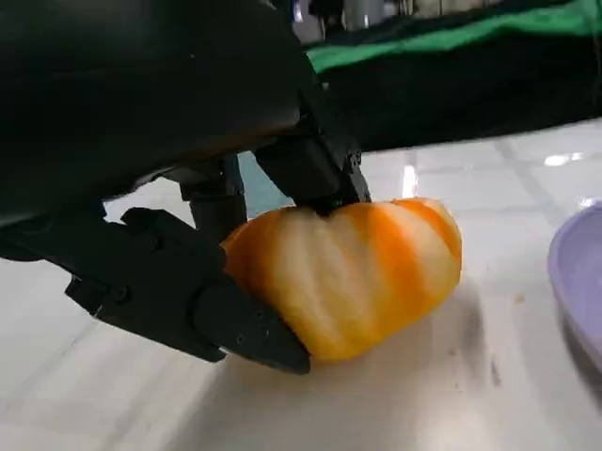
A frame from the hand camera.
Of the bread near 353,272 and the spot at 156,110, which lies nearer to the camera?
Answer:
spot at 156,110
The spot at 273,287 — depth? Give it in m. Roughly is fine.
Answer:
0.12
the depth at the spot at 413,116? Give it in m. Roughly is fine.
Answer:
0.60
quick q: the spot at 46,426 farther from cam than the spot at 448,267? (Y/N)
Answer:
Y
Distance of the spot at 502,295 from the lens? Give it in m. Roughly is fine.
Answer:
0.17
